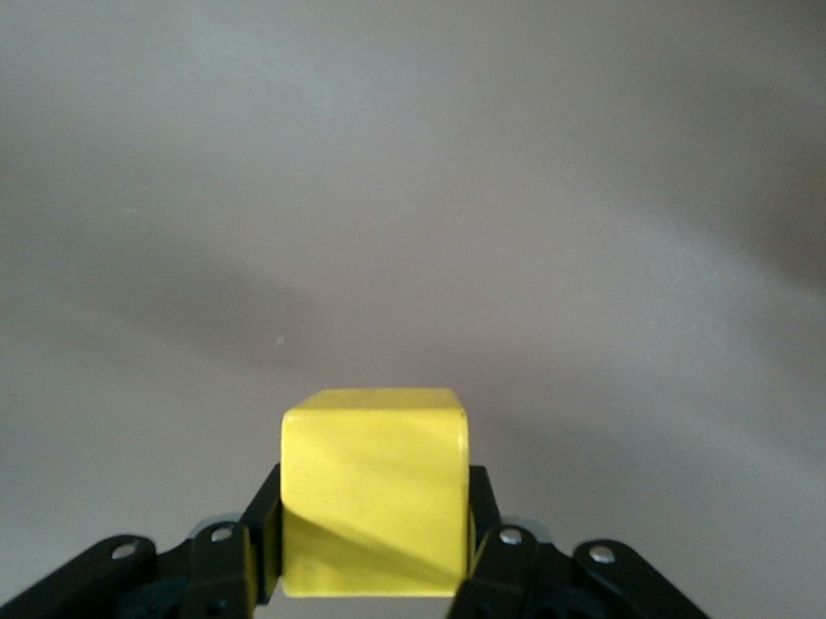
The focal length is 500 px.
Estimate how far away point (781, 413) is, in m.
0.325
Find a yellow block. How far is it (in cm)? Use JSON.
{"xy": [374, 458], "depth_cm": 13.3}
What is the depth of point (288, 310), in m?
0.334
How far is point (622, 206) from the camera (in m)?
0.309
